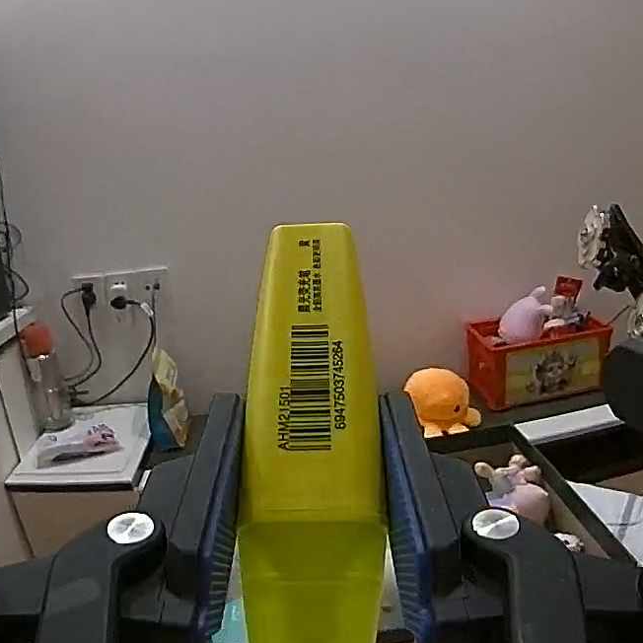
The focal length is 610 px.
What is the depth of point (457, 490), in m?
0.09
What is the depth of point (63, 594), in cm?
6.3
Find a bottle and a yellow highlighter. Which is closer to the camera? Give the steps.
Bottle: pixel (48, 390), depth ~ 133.0 cm
Yellow highlighter: pixel (311, 510), depth ~ 9.4 cm
Depths: 9.4 < 133.0
Closer: yellow highlighter
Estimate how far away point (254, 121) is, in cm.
140.6
